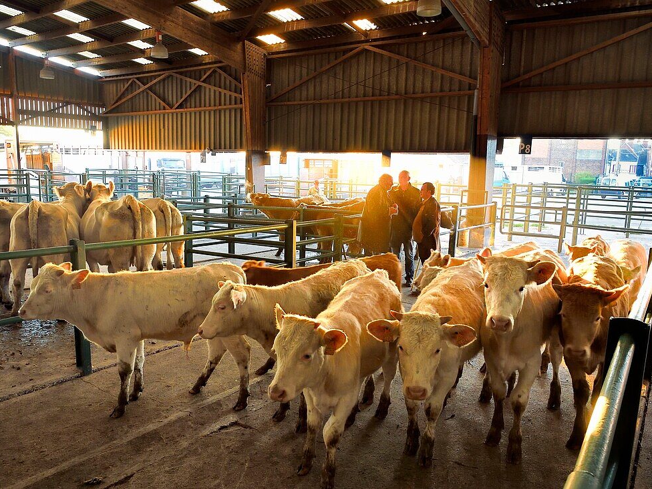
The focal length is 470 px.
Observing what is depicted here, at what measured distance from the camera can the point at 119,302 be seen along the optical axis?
12.5 ft

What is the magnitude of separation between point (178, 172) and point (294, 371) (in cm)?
2102

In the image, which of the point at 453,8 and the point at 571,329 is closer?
the point at 571,329

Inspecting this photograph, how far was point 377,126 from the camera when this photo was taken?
48.1ft

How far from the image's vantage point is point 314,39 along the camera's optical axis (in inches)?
601

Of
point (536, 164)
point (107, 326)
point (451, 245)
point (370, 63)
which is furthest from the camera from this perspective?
point (536, 164)

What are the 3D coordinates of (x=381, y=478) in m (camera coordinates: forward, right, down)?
(3.01, 0.35, 1.50)

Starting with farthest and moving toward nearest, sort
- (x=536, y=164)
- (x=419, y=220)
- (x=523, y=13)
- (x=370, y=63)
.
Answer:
(x=536, y=164), (x=370, y=63), (x=523, y=13), (x=419, y=220)

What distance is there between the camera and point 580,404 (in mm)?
3451

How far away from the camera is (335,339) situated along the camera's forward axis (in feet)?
9.04

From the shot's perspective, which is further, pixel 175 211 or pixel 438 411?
pixel 175 211

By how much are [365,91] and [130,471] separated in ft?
44.4

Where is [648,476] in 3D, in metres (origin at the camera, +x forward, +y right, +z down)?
(3.09, 2.11, 1.52)

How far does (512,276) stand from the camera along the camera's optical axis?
320 cm

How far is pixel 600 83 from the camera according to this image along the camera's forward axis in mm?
11564

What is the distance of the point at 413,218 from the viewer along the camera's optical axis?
8.21 metres

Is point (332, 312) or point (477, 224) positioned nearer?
point (332, 312)

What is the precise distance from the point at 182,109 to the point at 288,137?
5399 millimetres

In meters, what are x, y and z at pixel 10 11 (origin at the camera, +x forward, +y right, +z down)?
(15.31, -10.33, -7.64)

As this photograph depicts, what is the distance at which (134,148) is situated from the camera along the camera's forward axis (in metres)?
20.9

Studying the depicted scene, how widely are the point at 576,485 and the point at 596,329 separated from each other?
8.95 feet

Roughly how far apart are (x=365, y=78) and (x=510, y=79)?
434 cm

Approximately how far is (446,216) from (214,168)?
127ft
